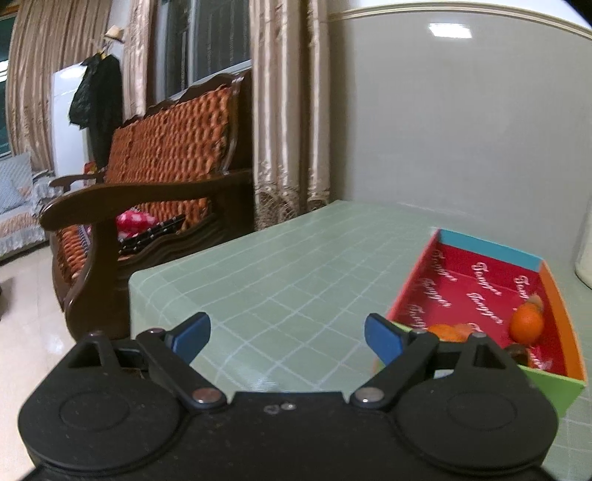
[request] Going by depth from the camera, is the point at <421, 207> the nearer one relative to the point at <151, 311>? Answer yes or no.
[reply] no
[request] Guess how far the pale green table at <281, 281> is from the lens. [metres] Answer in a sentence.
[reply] Relative to the camera, the pale green table at <281, 281> sits at a depth of 0.326 m.
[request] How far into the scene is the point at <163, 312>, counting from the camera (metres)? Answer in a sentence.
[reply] The point at <163, 312> lies at roughly 0.269 m from the camera.
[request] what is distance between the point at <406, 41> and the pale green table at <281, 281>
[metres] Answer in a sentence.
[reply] The distance separating the point at <406, 41> and the pale green table at <281, 281> is roughly 0.618 m.
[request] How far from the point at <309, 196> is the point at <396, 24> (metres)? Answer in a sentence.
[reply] The vector from the point at <396, 24> to the point at <309, 196> has a length of 0.512 m.
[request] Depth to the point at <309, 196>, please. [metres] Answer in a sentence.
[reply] In this image, the depth of the point at <309, 196> is roughly 0.688 m.
